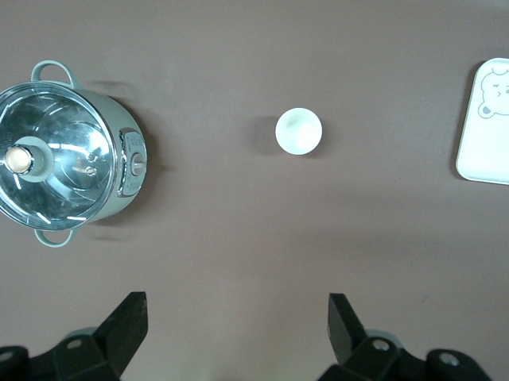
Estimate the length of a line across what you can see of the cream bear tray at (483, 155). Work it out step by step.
Physical size ≈ 21.2 cm
Edges: (482, 65), (482, 181)
Size in pixels = 181 - 65 = 116 px
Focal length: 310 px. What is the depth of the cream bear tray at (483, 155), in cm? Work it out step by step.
Distance from the camera = focal length * physical size / size in pixels = 310 * 21.2 / 116 = 56.7 cm
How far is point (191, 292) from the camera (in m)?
0.66
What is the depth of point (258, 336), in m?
0.66
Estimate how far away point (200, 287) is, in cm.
65.5
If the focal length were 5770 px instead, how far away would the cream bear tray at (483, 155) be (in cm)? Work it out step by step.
Distance from the camera = focal length * physical size / size in pixels = 5770 * 21.2 / 116 = 1054.5 cm
